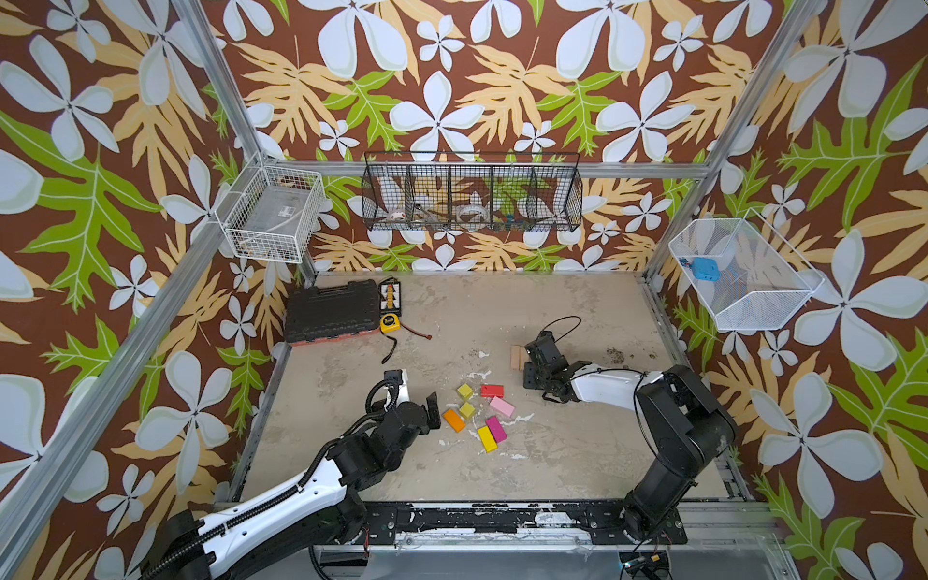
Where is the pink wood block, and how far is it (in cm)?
(497, 403), 92.2 cm
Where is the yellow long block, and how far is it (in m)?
(487, 439), 0.871 m
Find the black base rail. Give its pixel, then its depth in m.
(578, 521), 0.760 m
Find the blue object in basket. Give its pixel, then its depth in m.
(703, 268), 0.876 m
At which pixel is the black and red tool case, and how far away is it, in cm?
(313, 312), 107.1 cm
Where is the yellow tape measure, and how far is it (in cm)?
(390, 322), 106.7 cm
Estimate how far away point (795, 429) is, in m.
0.707
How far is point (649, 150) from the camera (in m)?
0.930
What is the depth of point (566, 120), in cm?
86.4
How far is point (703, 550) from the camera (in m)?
0.726
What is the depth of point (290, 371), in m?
1.005
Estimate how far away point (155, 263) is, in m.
0.629
